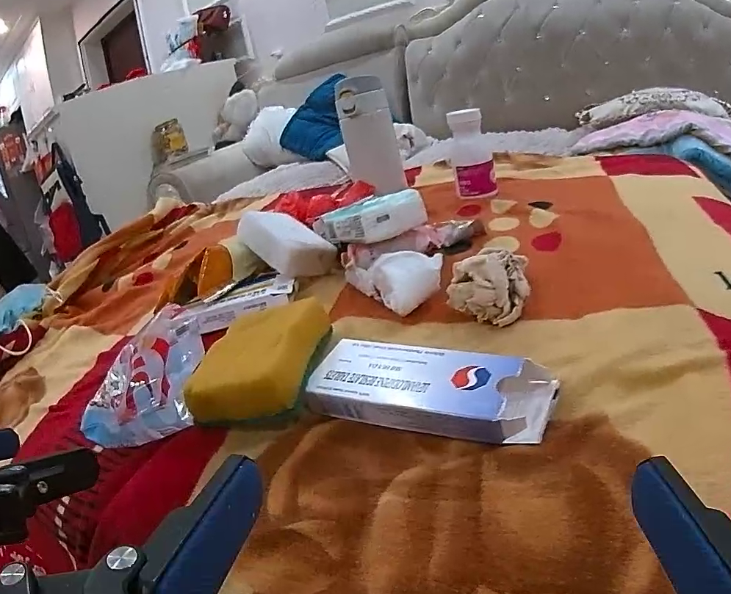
Between the opened medicine box @ (437, 393) and point (571, 268), the one lying at greater depth is point (571, 268).
The straight-line distance between point (660, 9) and the opened medicine box @ (437, 393) is 173.6 cm.
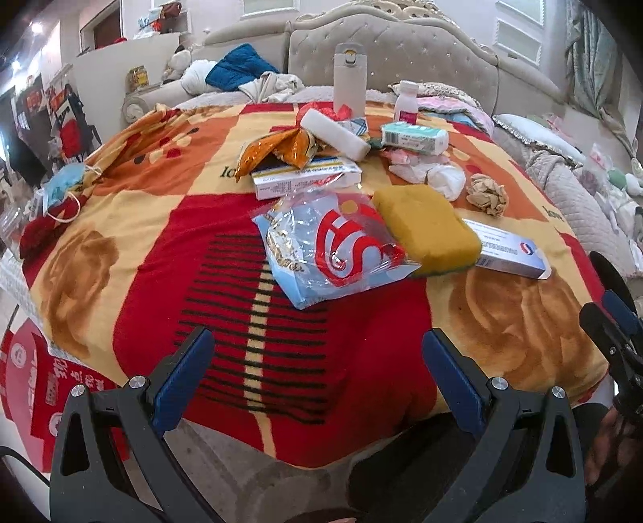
Between point (293, 93) and the yellow sponge @ (428, 231), the one lying at greater depth is point (293, 93).
The straight-line distance between point (144, 144) and the yellow sponge @ (428, 231) is 55.1 cm.
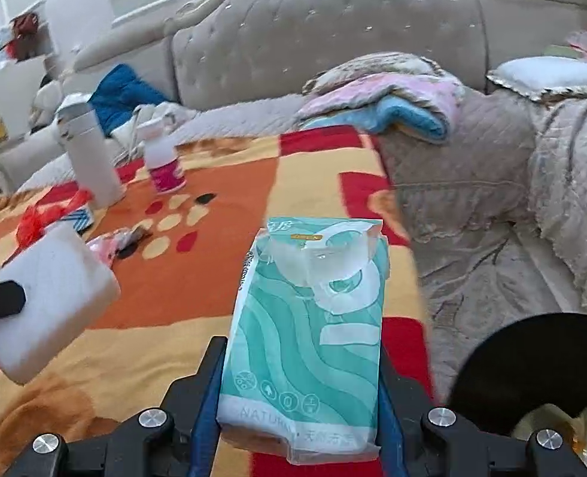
Between the teal tissue pack @ (310, 333) and point (64, 239), the one lying at greater depth is point (64, 239).
The straight-line distance between the teal tissue pack @ (310, 333) and point (521, 88) is 149.0 cm.
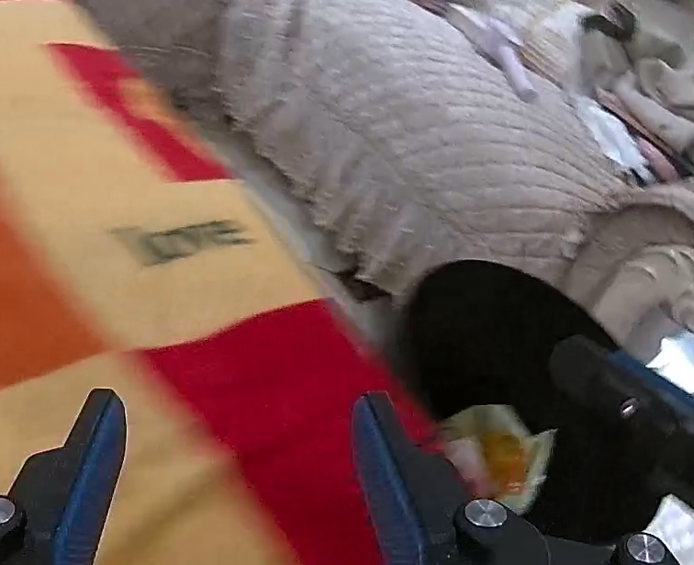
Between point (49, 350) and the yellow wrapper @ (498, 452), the one lying at greater depth is the yellow wrapper @ (498, 452).
The straight-line distance between the yellow wrapper @ (498, 452) and the beige quilted sofa @ (393, 121) is 64.0 cm.
